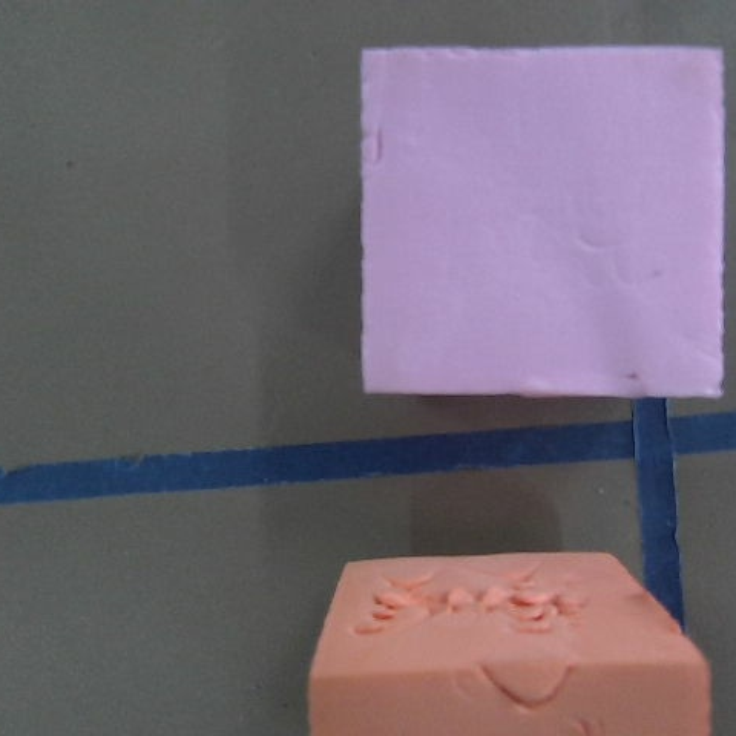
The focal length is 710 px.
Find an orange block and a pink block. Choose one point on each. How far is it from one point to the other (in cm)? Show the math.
Orange block: pixel (508, 644), depth ≈ 11.4 cm
Pink block: pixel (542, 223), depth ≈ 12.2 cm
Gap in the image plane ≈ 7.0 cm
Depth gap = 12.2 - 11.4 = 0.8 cm
Straight-line distance = √(gap in the image plane² + depth gap²) = √(7.0² + 0.8²) = 7.0 cm
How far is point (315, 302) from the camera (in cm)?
18.1
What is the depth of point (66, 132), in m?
0.181
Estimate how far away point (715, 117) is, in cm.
12.1
